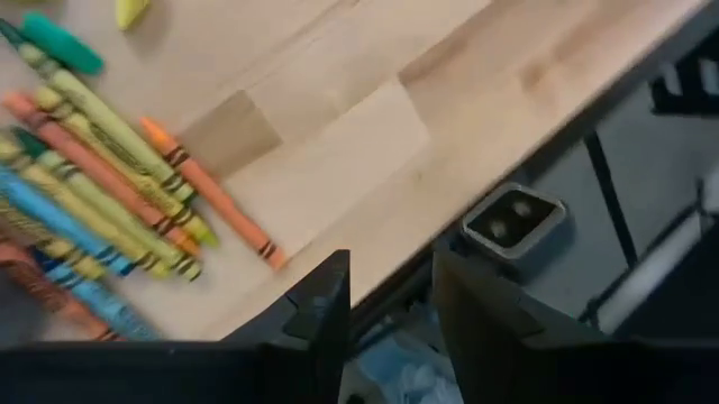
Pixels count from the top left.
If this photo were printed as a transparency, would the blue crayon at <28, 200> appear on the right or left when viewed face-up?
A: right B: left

B

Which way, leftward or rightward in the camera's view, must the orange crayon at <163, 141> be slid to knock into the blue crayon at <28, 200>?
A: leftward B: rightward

A

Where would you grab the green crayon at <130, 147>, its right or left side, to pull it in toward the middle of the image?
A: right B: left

A

